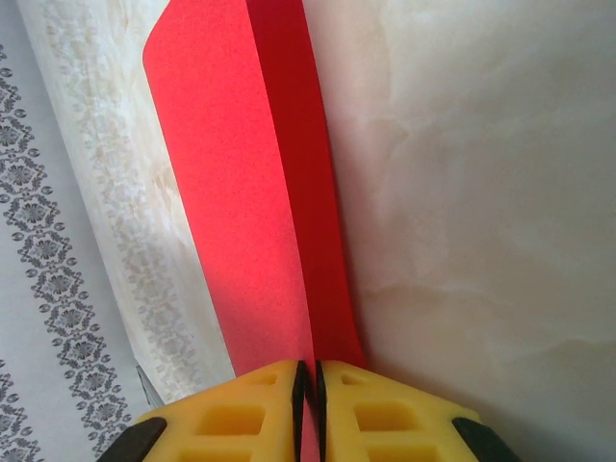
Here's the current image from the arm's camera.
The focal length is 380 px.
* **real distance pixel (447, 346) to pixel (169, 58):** 124 millimeters
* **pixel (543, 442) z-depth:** 62 millimeters
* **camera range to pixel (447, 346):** 73 millimeters
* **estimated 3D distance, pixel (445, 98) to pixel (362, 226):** 32 millimeters
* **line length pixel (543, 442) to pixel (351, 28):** 79 millimeters
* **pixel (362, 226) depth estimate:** 83 millimeters
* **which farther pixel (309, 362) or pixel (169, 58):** pixel (169, 58)
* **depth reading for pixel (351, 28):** 69 millimeters
